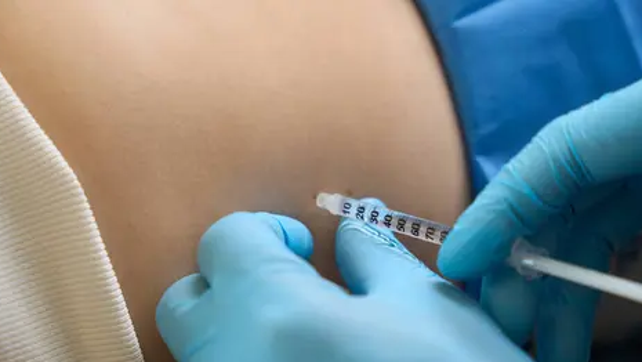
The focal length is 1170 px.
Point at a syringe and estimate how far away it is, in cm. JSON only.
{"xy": [518, 257], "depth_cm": 41.9}
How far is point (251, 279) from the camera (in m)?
0.418
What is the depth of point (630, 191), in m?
0.443
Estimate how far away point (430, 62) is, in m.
0.482
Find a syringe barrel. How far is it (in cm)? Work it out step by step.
Location: (385, 218)
Edges: (319, 199), (446, 235)
Apparent size = sqrt((446 - 319)^2 + (235 - 199)^2) = 132 px
Real size: about 5.0 cm
Depth = focal length * real size / apparent size = 1170 * 5.0 / 132 = 44.3 cm
